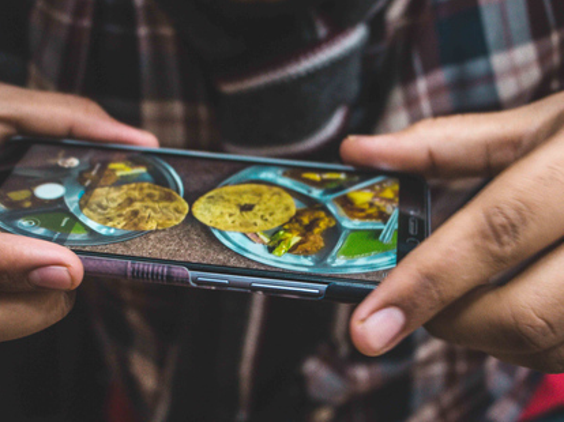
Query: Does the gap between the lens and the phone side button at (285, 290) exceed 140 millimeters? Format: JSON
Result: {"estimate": true}
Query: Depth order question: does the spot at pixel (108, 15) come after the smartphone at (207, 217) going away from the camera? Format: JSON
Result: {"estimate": true}
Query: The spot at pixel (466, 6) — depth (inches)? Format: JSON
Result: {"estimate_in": 10.6}
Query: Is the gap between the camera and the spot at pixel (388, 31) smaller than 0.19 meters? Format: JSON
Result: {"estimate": false}
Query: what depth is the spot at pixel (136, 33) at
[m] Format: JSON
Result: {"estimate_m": 0.281}
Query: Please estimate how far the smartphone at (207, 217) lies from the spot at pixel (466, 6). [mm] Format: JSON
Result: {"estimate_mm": 141}
